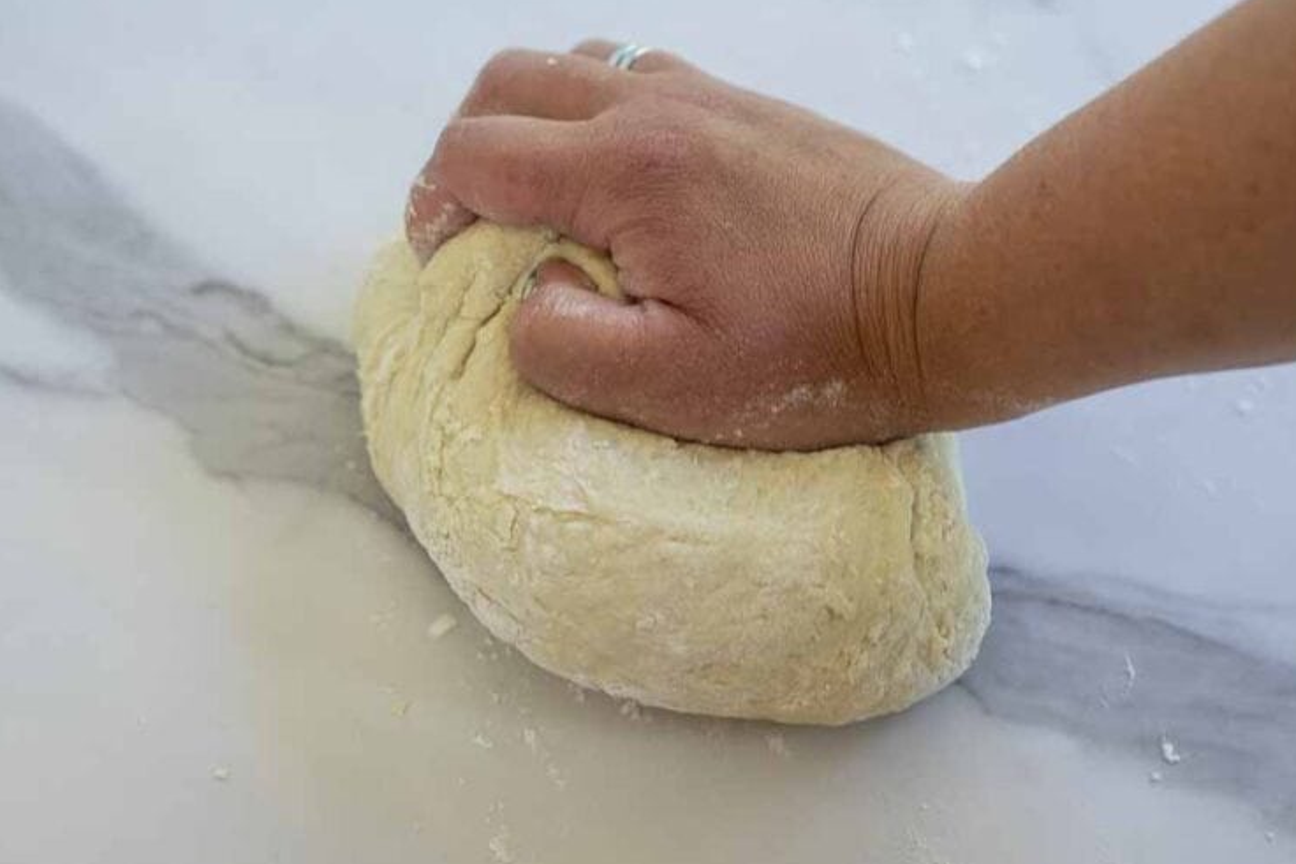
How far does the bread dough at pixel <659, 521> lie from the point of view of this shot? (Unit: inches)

Approximately 29.0 in.

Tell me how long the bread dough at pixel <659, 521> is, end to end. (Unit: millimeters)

Around 205 mm, longest side.

